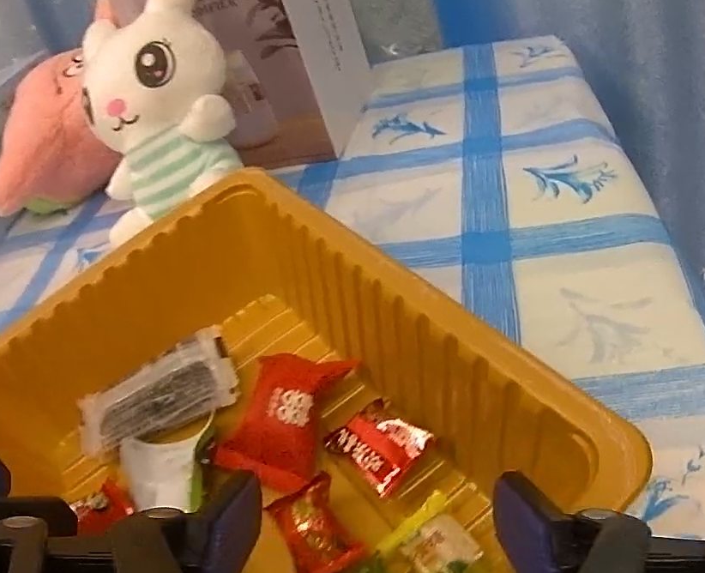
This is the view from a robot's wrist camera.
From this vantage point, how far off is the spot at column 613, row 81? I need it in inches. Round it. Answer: 22 in.
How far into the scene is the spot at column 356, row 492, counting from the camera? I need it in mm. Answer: 256 mm.
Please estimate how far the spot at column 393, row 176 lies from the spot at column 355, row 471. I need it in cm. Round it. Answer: 23 cm.
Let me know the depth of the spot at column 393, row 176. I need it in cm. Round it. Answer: 43 cm.
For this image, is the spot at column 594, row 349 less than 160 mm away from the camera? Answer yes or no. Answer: No.
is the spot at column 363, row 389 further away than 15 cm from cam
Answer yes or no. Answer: Yes.
